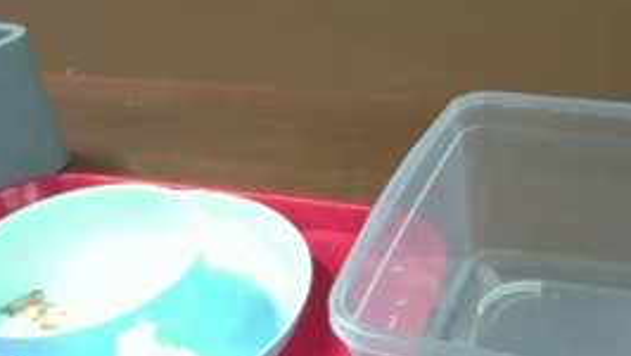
Between point [84, 58] and point [366, 148], the one lying at greater depth is point [84, 58].
The estimated depth of point [627, 214] from the camera is 0.37 m.
Along the camera's viewing axis, point [504, 24] is 0.58 m out.
Out of point [613, 297] and point [53, 58], the one further from the camera is point [53, 58].
Point [375, 143] lies at roughly 0.56 m from the camera.
